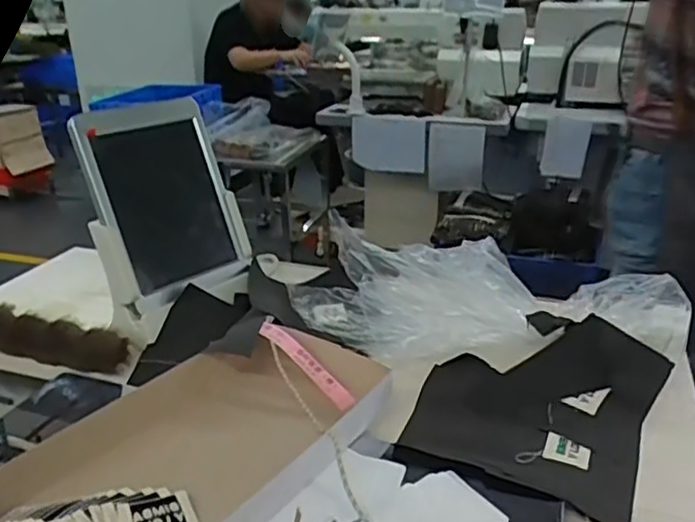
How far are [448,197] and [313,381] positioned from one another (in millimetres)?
2028

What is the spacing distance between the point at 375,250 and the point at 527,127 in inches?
72.74

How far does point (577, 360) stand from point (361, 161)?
1937 millimetres

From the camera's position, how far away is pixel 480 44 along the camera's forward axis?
2.174m

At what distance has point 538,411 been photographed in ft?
1.892

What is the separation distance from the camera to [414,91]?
2.385 meters

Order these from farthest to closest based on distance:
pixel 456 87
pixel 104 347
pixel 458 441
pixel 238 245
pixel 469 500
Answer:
pixel 456 87 → pixel 238 245 → pixel 104 347 → pixel 458 441 → pixel 469 500

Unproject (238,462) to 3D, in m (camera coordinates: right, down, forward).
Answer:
(-0.089, 0.164, 0.521)

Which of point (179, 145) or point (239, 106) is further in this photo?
point (239, 106)

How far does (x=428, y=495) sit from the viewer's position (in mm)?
457

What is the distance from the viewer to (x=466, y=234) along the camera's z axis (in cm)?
234.2

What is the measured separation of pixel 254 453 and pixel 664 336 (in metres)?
0.400

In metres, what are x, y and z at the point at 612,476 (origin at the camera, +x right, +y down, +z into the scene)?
(0.206, 0.168, 0.497)

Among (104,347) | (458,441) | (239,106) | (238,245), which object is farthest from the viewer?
(239,106)

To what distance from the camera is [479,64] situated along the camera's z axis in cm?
222.7

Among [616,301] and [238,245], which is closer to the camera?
[616,301]

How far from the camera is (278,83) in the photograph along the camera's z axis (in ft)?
9.073

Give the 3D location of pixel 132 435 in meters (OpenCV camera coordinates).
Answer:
(-0.168, 0.136, 0.498)

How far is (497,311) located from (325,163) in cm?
222.6

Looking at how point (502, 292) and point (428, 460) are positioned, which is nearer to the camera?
point (428, 460)

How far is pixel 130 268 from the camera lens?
0.646 metres

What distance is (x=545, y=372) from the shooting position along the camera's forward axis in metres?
0.598

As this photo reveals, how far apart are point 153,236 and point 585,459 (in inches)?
18.14
